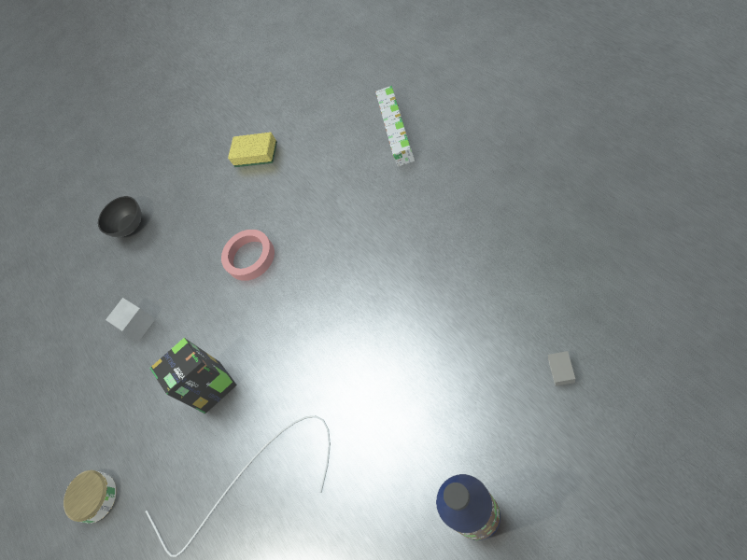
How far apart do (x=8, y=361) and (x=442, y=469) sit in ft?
3.121

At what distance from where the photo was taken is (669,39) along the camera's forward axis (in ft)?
3.861

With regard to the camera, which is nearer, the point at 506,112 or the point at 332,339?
the point at 332,339

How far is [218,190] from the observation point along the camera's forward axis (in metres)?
1.327

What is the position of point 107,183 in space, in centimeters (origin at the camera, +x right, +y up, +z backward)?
(-63.9, 23.3, -143.9)

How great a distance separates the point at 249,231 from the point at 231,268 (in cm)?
8.8

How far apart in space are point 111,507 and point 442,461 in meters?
0.586

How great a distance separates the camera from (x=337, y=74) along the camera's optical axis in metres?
1.393

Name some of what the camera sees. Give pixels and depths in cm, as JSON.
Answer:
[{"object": "can", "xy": [90, 497], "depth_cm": 102.9}]

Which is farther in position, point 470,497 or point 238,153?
point 238,153

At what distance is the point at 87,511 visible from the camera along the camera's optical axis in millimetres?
1018

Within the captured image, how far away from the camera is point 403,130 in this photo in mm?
1205

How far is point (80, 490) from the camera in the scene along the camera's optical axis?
104.0 centimetres

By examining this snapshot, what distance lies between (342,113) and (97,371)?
29.38 inches

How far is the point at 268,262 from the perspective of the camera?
46.65 inches

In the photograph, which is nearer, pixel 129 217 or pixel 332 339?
pixel 332 339

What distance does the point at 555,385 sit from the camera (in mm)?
933

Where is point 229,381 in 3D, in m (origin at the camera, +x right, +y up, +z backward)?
(-0.257, -0.181, -1.066)
